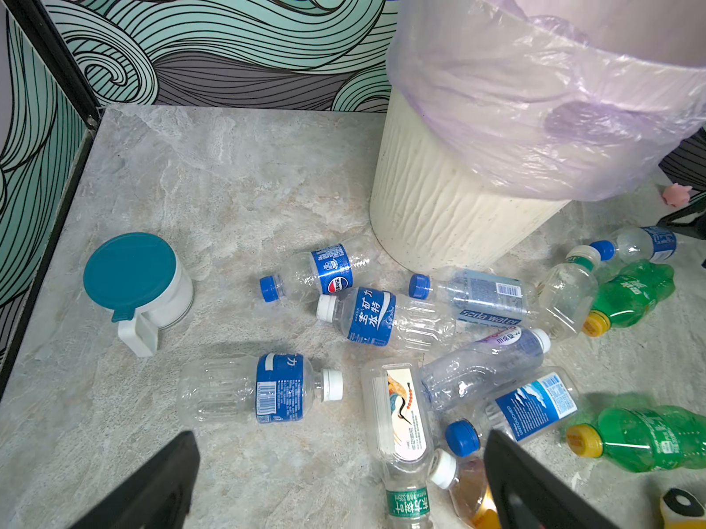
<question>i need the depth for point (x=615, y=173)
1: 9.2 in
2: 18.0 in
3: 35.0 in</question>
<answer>1</answer>
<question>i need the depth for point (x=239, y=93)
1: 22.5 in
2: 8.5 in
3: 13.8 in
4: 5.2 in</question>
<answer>1</answer>
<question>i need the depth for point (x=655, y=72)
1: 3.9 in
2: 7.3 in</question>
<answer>2</answer>
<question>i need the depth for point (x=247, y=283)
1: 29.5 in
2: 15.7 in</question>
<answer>2</answer>
